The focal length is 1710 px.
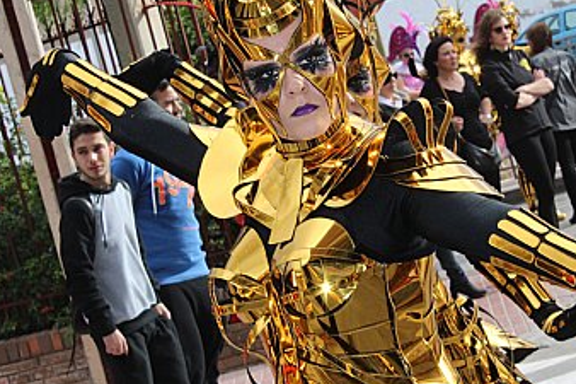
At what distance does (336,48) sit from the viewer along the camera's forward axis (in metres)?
4.06

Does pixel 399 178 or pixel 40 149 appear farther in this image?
pixel 40 149

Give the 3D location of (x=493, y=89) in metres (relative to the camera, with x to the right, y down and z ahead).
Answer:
(1.58, -0.79, 13.13)

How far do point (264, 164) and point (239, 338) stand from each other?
7458mm

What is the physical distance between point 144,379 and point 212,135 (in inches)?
117

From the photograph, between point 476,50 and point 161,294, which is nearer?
point 161,294

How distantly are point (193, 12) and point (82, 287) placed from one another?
14.1ft

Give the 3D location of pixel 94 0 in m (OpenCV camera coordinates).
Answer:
(-1.31, -1.29, 11.60)

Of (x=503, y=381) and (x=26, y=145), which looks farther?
(x=26, y=145)

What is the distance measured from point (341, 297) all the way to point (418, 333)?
0.65 feet

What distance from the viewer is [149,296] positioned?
750cm

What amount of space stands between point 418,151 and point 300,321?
48 cm

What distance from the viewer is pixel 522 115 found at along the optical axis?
13286 millimetres

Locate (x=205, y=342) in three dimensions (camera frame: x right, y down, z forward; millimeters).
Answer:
(-384, 698, 7988)

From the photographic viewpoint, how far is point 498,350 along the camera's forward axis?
14.1 ft

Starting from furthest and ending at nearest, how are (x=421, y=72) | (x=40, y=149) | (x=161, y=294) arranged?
(x=421, y=72)
(x=40, y=149)
(x=161, y=294)

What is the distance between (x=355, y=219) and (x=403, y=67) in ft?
52.1

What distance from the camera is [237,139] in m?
4.34

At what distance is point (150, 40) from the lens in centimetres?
1216

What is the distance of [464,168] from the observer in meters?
3.92

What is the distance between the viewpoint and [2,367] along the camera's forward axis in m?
11.8

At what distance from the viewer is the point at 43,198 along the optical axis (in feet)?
38.0

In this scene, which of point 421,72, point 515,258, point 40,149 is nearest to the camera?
point 515,258
